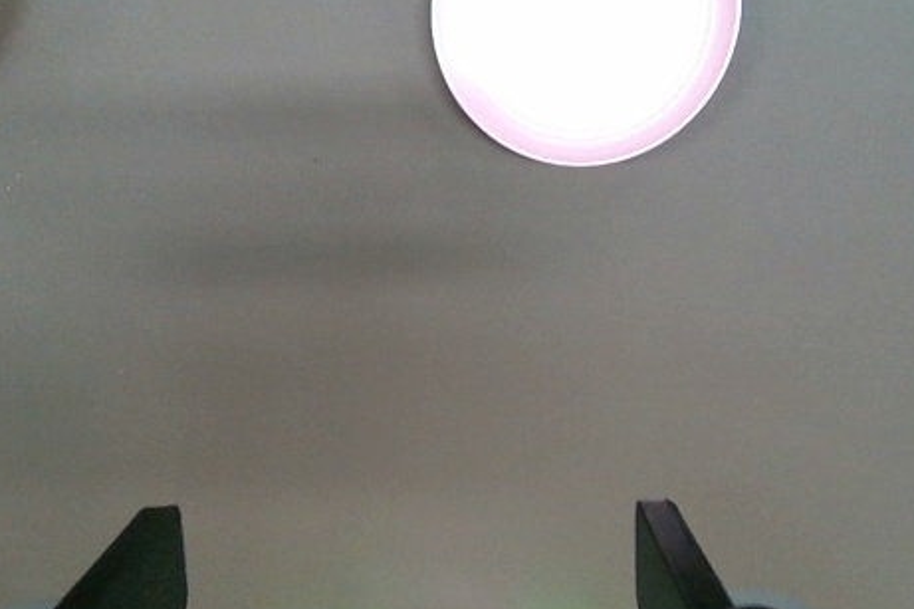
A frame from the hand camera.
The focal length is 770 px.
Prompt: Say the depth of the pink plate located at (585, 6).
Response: Along the camera's viewing axis, the pink plate is 50.3 centimetres out.

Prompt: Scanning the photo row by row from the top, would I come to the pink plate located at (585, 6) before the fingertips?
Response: Yes.

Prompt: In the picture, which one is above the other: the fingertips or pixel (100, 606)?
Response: The fingertips appear above pixel (100, 606) in the picture.

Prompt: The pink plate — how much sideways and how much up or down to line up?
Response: Before approaching the pink plate, the arm must first move 9.6 centimetres right and 17.0 centimetres up.

